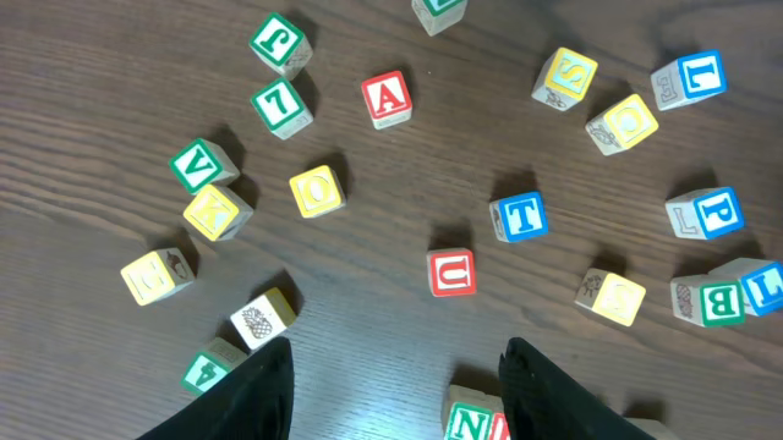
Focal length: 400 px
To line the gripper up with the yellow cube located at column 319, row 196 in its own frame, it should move 5.2 centimetres to the left and 3.6 centimetres down.
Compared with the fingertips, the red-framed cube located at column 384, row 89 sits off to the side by 0.6 centimetres to the left.
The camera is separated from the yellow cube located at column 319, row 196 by 28.0 centimetres.
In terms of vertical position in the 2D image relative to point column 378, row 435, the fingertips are further up.
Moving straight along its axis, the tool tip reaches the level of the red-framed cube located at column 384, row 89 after 22.0 centimetres.
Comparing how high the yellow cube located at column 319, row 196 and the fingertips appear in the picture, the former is higher.
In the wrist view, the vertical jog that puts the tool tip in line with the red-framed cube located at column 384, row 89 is 3.2 centimetres up.
